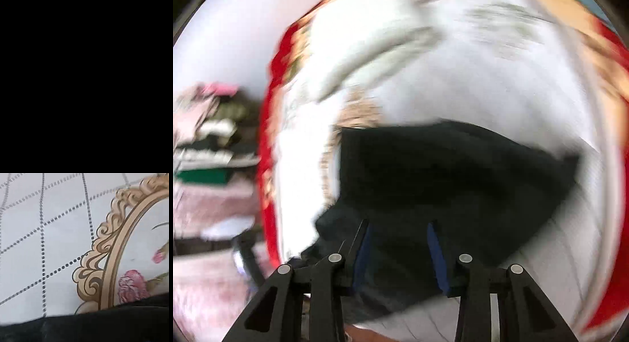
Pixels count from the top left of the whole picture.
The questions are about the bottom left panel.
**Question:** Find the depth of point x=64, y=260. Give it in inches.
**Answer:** 7.1 in

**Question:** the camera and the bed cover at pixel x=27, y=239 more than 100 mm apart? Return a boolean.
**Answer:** True

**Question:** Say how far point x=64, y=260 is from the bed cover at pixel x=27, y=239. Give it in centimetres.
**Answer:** 5.3 cm

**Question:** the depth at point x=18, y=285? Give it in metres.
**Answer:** 0.173 m

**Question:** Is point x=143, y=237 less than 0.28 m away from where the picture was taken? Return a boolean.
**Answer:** True

